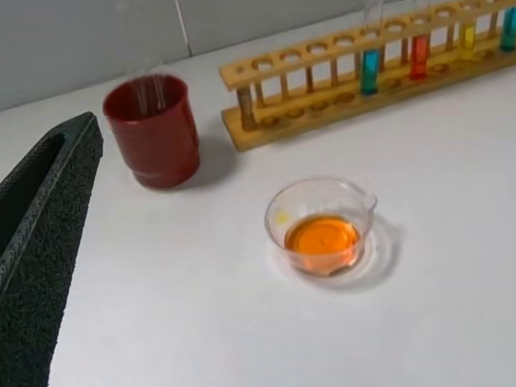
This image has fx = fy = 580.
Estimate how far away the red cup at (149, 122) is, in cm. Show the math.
Actual size ≈ 11.1 cm
Opposite edges: (140, 77), (164, 187)
Size in pixels = √((164 − 140)² + (187 − 77)²) = 113 px
Depth = focal length × actual size / size in pixels = 580 × 11.1 / 113 = 57.0 cm
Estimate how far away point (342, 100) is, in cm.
62.4
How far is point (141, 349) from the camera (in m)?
0.436
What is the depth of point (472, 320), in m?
0.422
